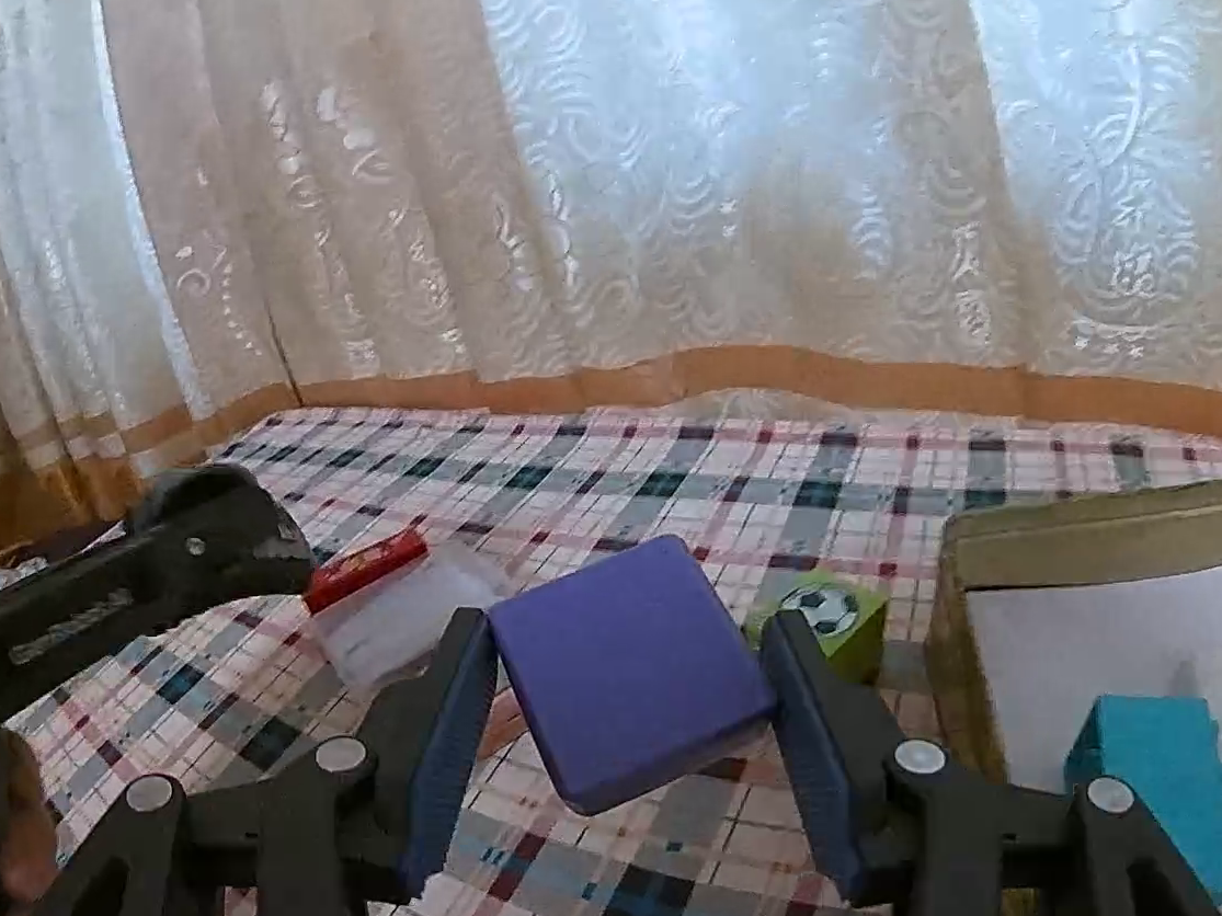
[request] If the column index for the green cube at <845, 614> were accidentally copied from the purple block at <638, 683>, would it be too large or too small, with columns numbered left to right?
[reply] too small
[request] If the purple block at <638, 683> were pushed toward the right edge of the photo, would it get horizontally farther from the green cube at <845, 614>?
[reply] no
